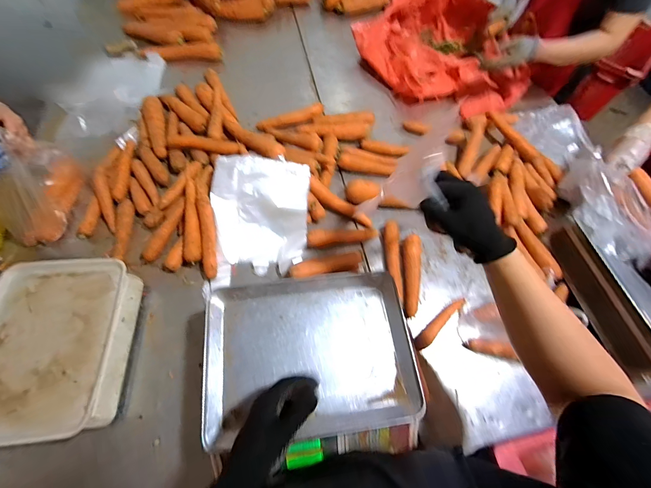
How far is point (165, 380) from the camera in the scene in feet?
1.83

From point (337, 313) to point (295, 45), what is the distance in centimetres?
101.2

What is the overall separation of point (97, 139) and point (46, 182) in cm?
24.2

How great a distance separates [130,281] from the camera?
0.58 metres

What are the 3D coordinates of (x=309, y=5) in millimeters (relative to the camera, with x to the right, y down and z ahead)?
(-68, -995, 1237)

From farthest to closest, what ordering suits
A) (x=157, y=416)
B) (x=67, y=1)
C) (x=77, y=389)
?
(x=67, y=1) > (x=157, y=416) > (x=77, y=389)

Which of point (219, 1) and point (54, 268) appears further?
point (219, 1)

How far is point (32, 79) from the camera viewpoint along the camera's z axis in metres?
1.37

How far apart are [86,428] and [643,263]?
1.05 m

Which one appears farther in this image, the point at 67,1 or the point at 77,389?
the point at 67,1

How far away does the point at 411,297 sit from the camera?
62.8 cm

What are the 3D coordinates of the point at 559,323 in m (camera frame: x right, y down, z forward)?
(0.271, 0.092, 0.343)

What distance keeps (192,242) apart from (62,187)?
1.134 ft

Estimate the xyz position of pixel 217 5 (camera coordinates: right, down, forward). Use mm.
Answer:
(-388, -856, 1066)

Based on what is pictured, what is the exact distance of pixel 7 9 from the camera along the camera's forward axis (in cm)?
117.9

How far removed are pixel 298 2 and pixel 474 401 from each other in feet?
4.87

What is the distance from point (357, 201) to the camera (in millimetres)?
733

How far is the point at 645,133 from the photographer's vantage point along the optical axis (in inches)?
24.62

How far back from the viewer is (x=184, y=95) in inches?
34.03

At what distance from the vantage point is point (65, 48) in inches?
52.84

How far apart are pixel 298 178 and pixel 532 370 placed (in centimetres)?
54.0

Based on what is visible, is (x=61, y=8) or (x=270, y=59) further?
(x=61, y=8)

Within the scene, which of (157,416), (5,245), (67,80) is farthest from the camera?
(67,80)
